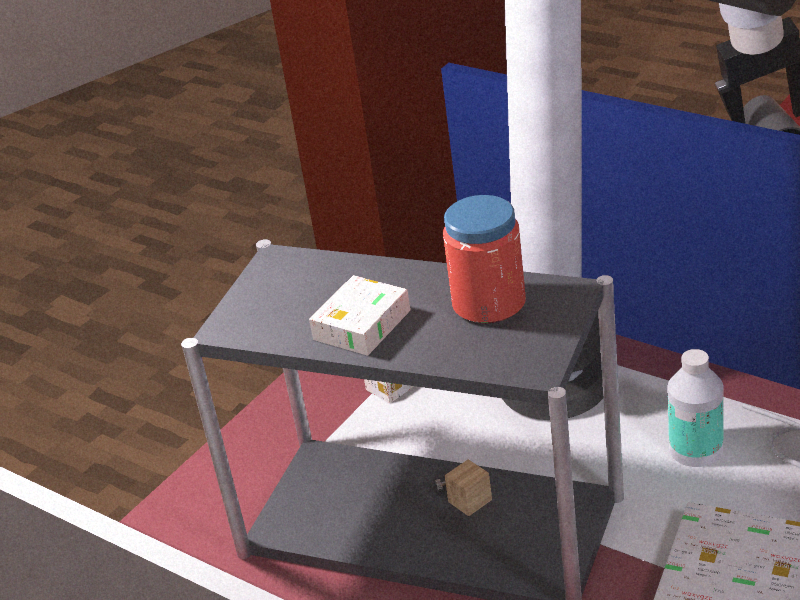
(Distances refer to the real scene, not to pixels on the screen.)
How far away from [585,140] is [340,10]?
2.343 ft

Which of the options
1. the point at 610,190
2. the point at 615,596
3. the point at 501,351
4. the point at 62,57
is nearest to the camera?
the point at 501,351

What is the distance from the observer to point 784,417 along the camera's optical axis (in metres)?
1.796

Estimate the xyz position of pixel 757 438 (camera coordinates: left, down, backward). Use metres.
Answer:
(-0.427, 0.165, -1.780)

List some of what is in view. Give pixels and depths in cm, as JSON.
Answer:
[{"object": "box", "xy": [360, 315], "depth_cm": 150.3}, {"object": "jar", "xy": [484, 259], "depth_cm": 146.0}]

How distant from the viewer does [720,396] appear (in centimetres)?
170.7

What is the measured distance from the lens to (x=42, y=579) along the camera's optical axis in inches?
51.98

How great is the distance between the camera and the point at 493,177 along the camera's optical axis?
220.5 cm

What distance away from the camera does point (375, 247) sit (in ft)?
9.528

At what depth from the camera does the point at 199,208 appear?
367.6 cm

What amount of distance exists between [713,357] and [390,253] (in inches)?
36.11

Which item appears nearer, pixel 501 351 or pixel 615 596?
pixel 501 351

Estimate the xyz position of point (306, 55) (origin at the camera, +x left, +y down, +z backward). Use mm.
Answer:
(171, -446, -2721)

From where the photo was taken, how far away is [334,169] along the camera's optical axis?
284.9 centimetres

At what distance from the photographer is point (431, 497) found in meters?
1.743

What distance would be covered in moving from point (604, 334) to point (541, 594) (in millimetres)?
288

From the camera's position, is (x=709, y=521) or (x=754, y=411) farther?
(x=754, y=411)

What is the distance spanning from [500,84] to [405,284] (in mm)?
601
